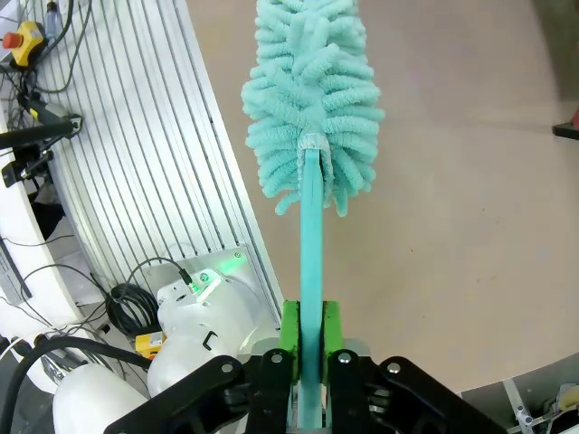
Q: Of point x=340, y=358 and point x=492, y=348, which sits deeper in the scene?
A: point x=492, y=348
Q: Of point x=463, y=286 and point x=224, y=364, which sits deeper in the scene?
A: point x=463, y=286
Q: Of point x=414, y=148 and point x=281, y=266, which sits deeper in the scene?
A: point x=281, y=266
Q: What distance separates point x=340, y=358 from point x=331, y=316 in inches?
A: 1.1
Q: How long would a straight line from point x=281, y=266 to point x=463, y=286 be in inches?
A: 9.3
